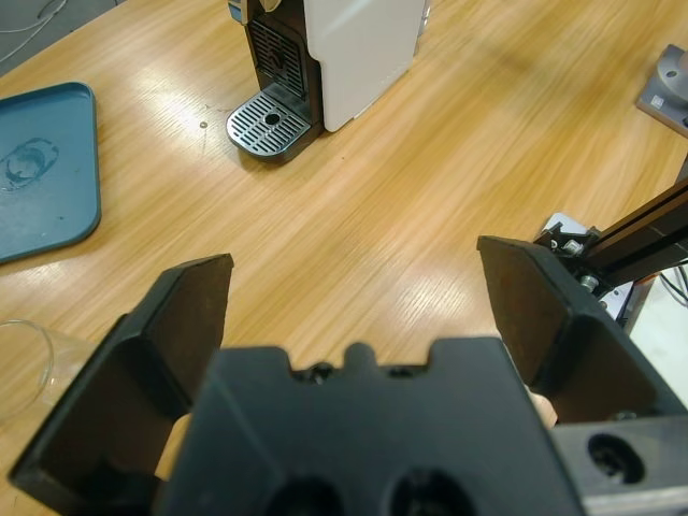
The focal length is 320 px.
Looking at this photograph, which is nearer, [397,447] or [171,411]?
[397,447]

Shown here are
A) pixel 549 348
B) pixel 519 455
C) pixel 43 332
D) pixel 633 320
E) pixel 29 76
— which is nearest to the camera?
pixel 519 455

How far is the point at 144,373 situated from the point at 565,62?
2.137 feet

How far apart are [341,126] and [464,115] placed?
16.9cm

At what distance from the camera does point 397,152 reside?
403 mm

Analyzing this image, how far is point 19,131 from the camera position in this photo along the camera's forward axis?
1.248ft

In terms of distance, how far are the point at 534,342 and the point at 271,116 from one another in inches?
15.20

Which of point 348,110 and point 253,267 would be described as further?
point 348,110

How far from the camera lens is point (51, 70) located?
1.370ft

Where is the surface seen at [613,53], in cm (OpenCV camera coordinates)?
(41.9, -36.1, 49.3)

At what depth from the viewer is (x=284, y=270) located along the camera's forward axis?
13.44 inches

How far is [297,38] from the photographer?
0.947 feet

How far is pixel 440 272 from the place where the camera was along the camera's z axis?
13.78 inches

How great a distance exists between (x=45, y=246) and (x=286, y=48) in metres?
0.314

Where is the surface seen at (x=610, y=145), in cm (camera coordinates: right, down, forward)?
(35.0, -18.0, 42.5)

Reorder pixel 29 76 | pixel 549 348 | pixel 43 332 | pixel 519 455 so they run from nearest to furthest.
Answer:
pixel 519 455 → pixel 549 348 → pixel 43 332 → pixel 29 76

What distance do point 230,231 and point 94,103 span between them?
0.255 metres

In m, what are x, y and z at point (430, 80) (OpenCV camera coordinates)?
(0.112, -0.280, 0.449)

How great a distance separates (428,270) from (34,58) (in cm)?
61.4

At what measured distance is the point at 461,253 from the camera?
14.15 inches

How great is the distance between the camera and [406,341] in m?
0.323

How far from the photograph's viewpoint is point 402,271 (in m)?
0.348
